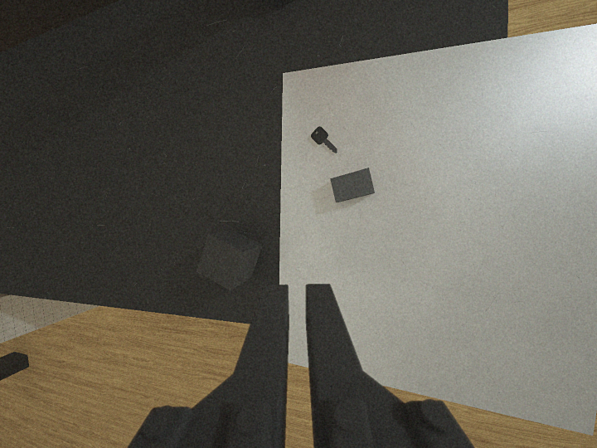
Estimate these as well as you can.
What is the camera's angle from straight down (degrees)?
17 degrees.
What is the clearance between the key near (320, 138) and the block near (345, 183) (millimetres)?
33 millimetres.
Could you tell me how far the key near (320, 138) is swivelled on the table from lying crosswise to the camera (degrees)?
46 degrees.
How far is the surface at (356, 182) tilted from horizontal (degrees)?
0 degrees.
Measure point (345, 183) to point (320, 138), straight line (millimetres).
72 millimetres.
